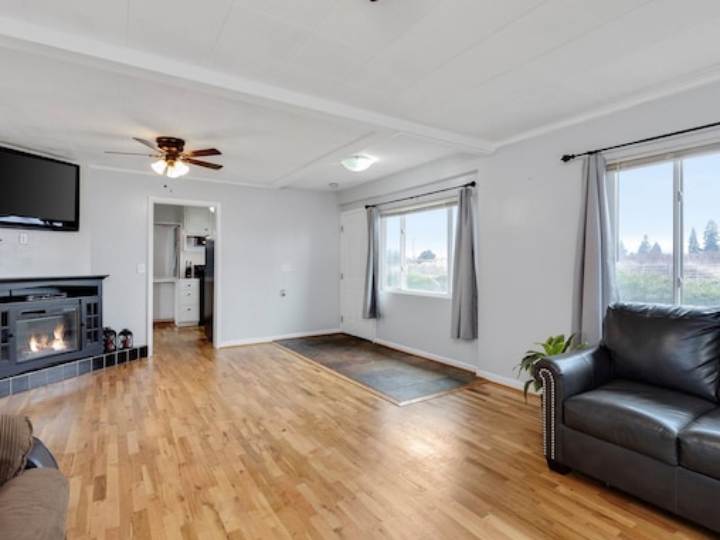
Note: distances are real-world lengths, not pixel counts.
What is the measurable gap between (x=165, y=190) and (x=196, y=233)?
2.83m

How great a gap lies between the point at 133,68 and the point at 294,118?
1313mm

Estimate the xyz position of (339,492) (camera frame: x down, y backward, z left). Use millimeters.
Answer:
(1233, -2202, 114)

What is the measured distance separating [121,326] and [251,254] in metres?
1.96

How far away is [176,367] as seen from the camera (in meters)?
4.75

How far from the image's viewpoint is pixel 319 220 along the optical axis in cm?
673

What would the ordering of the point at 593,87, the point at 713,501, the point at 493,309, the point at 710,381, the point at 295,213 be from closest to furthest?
the point at 713,501 → the point at 710,381 → the point at 593,87 → the point at 493,309 → the point at 295,213

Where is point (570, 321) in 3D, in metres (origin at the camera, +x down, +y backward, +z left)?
(0.44, -3.40, -1.81)

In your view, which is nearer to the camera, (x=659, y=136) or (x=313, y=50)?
(x=313, y=50)

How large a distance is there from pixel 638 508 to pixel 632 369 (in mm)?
859

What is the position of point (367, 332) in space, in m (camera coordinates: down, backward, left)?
(0.98, -6.27, -0.12)

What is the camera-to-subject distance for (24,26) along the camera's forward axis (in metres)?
1.97

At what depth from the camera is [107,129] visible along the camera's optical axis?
11.8ft

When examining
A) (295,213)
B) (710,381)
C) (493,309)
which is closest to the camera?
(710,381)

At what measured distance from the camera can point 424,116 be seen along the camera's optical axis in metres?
3.30

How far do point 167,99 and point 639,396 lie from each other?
3696mm

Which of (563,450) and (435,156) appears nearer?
(563,450)

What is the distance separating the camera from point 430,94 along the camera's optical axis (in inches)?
112

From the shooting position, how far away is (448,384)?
4037mm

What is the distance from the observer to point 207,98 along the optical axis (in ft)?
9.62

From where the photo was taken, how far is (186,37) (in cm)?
212

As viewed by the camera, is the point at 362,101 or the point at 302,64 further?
the point at 362,101

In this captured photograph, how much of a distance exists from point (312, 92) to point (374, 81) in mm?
462
